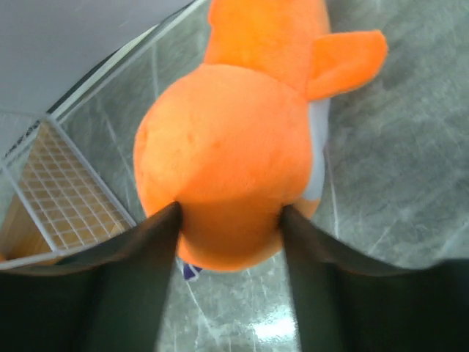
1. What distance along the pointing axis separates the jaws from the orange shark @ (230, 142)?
0.9 centimetres
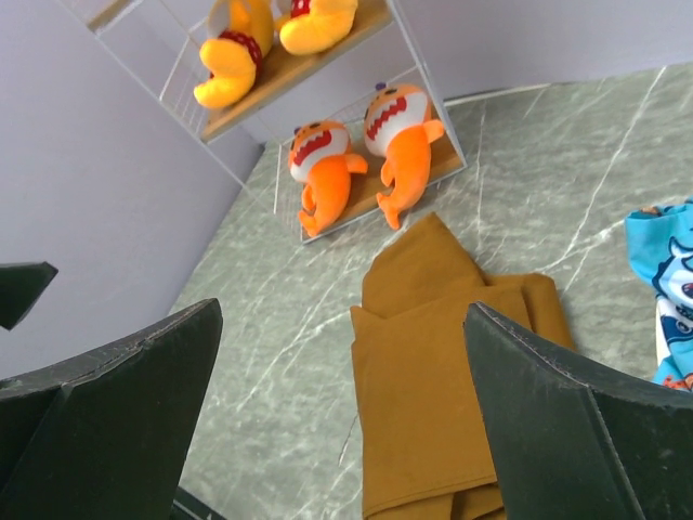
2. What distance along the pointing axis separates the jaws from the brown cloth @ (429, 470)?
1.3 centimetres
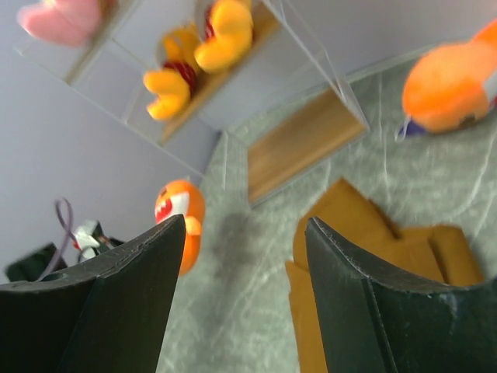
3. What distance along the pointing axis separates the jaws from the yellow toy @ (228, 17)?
33.1 centimetres
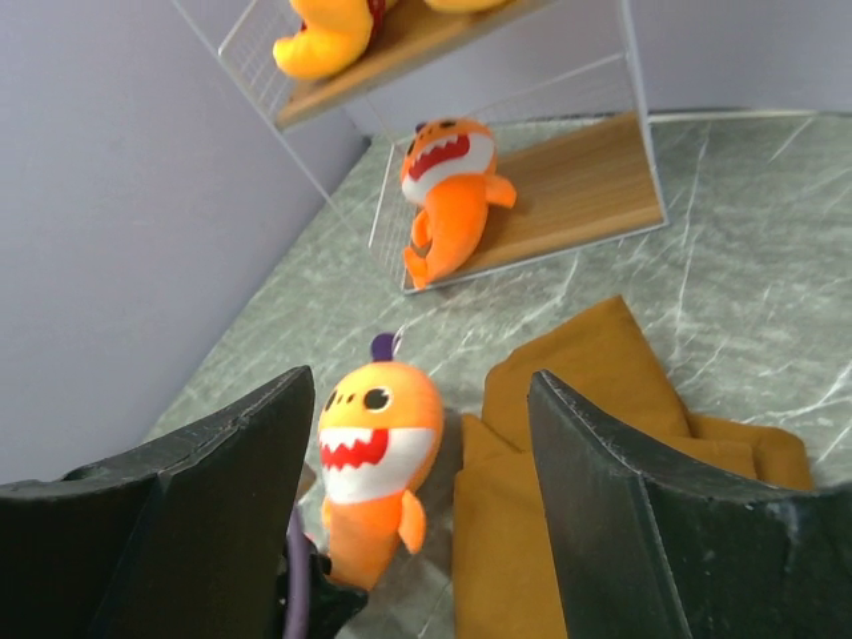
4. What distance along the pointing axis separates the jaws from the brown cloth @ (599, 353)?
13.9 centimetres
